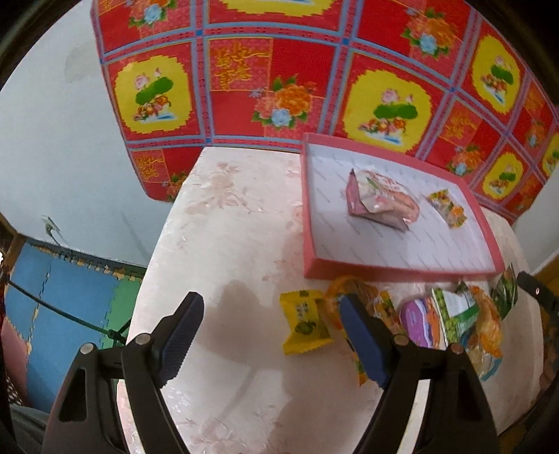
Q: Which is the more faraway one, the spot at pixel (226, 403) or the spot at pixel (153, 172)?
A: the spot at pixel (153, 172)
Q: Which is further off, the spot at pixel (210, 222) or the spot at pixel (376, 126)?
A: the spot at pixel (376, 126)
Q: which one closer to camera, the spot at pixel (187, 305) or the spot at pixel (161, 180)?
A: the spot at pixel (187, 305)
Q: Length of the straight line joining the spot at pixel (161, 180) and the spot at pixel (187, 305)?
A: 28.5 centimetres
Q: Determine whether the spot at pixel (166, 108) is located at a distance greater than 40 centimetres from the camera. (yes/no)
A: no
Q: distance from the spot at pixel (153, 172) to the spot at pixel (376, 126)?
A: 33.4 centimetres
Q: Give the 3D distance separating the spot at pixel (226, 403) and the spot at pixel (166, 108).
A: 30.8 centimetres
